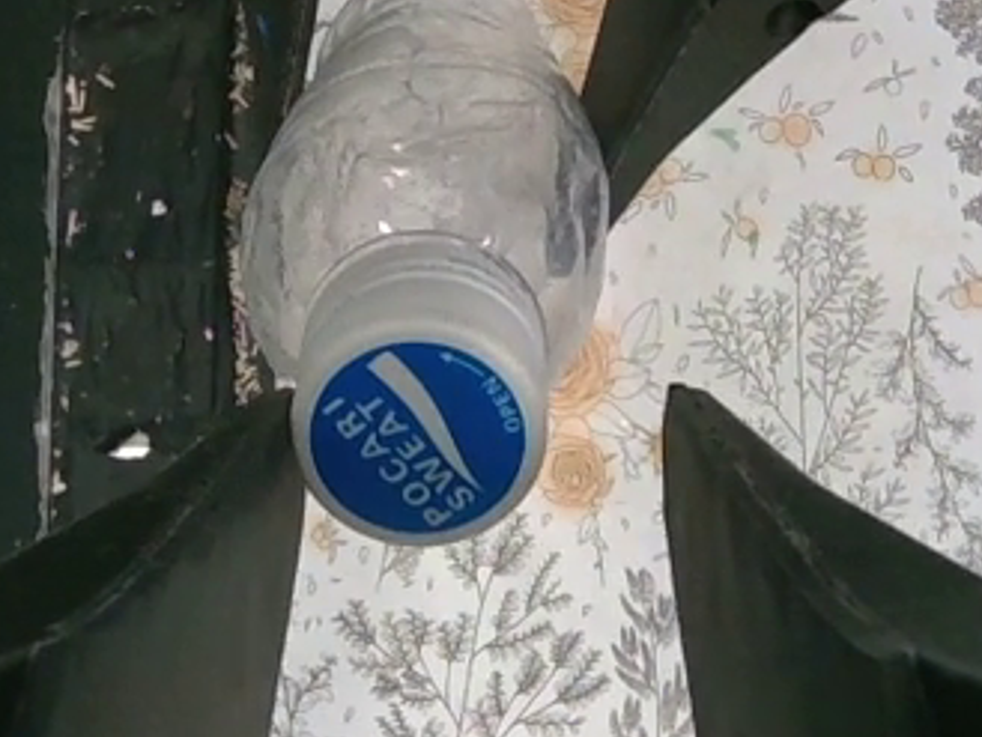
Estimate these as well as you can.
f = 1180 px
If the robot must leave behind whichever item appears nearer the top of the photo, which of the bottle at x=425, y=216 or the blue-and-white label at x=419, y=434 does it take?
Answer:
the blue-and-white label
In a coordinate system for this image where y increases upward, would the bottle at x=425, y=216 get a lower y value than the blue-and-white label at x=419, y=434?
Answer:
no
